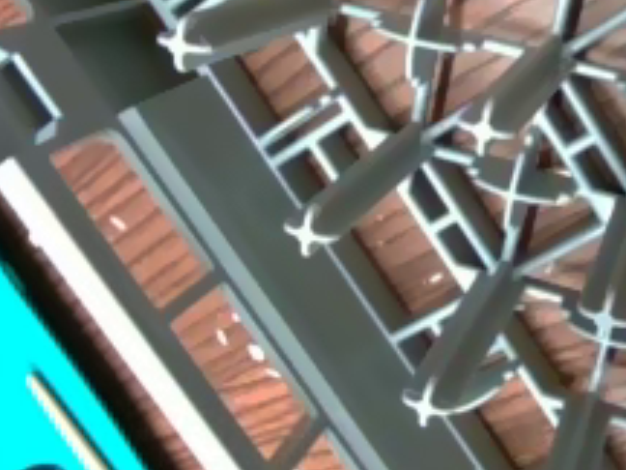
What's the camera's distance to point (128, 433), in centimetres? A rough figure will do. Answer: 41
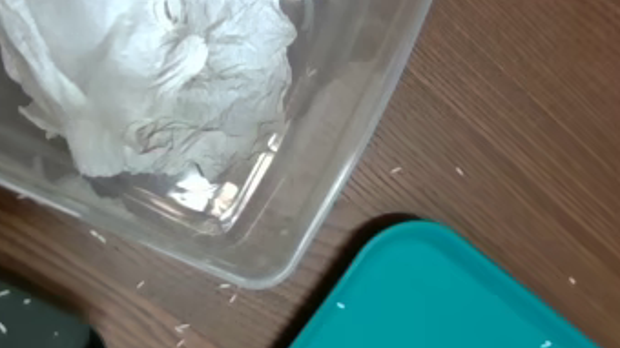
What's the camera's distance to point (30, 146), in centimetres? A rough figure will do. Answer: 31
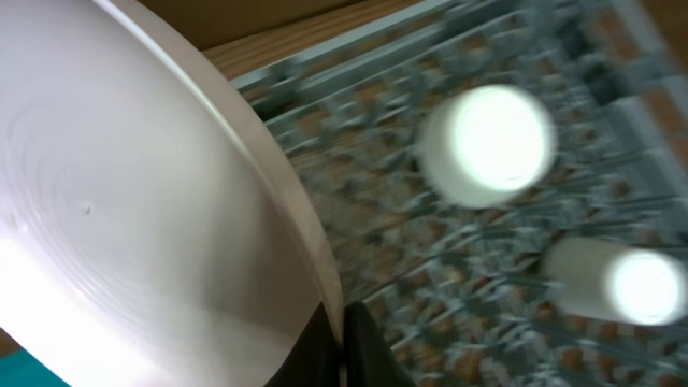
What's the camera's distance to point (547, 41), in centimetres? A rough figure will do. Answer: 40
